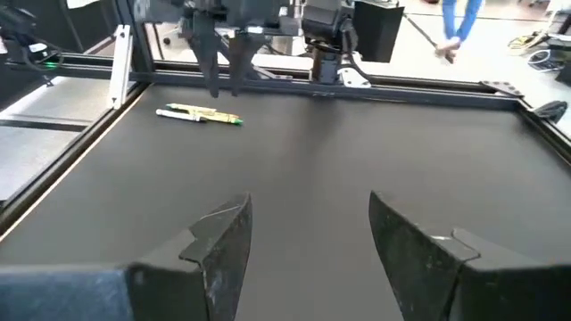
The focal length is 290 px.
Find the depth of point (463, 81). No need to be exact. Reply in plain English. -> Point (463, 81) has a depth from the camera of 58cm.
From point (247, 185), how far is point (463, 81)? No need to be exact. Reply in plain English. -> Measured in 3D, the distance from point (247, 185) to point (463, 81) is 50cm.
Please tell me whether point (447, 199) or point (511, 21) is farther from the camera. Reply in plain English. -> When point (447, 199) and point (511, 21) are compared by camera distance, the farther is point (511, 21).
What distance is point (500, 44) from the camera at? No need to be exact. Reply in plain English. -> Point (500, 44) lies at roughly 335cm from the camera.
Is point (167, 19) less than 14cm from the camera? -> No
